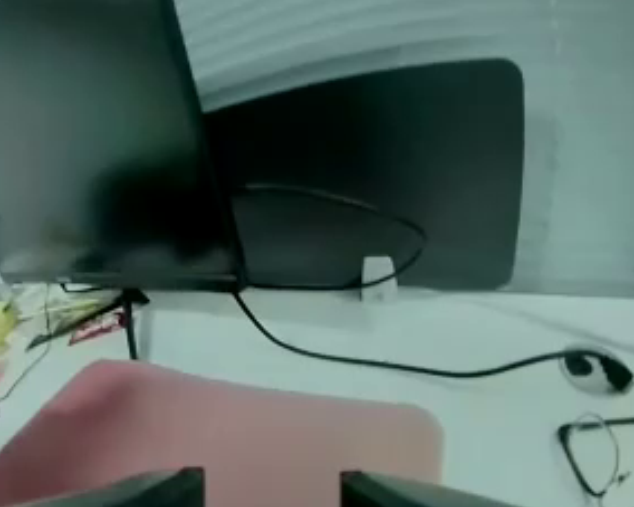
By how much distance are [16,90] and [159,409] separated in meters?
0.39

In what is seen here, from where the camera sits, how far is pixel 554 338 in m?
0.30

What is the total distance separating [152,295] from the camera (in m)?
0.54

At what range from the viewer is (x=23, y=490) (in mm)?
204

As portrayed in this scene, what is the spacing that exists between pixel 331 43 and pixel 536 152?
24.1 cm

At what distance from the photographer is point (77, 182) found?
0.30 metres

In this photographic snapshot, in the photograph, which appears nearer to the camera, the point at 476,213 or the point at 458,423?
the point at 458,423

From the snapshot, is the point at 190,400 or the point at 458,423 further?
the point at 190,400

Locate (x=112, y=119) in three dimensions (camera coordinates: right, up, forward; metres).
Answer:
(-0.166, 0.120, 0.251)

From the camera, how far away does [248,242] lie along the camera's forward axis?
45.5 centimetres

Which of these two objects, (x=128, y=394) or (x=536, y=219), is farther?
(x=536, y=219)

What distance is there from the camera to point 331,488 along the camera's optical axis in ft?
0.68

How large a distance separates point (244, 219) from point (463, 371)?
0.31 metres

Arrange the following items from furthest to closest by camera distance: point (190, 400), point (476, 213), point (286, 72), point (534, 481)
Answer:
point (286, 72), point (476, 213), point (190, 400), point (534, 481)

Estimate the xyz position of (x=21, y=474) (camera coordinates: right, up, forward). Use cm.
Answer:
(-30.5, -22.3, 22.1)

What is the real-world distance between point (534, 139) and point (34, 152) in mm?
539

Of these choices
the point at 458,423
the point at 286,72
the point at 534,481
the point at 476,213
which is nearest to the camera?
the point at 534,481

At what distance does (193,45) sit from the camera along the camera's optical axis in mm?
398

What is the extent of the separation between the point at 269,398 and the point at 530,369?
0.24 meters

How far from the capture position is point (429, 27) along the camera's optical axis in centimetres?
31.8

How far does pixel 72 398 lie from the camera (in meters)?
0.32

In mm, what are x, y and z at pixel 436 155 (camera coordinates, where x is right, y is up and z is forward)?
(116, 97, 330)

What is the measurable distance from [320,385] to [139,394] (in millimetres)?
205
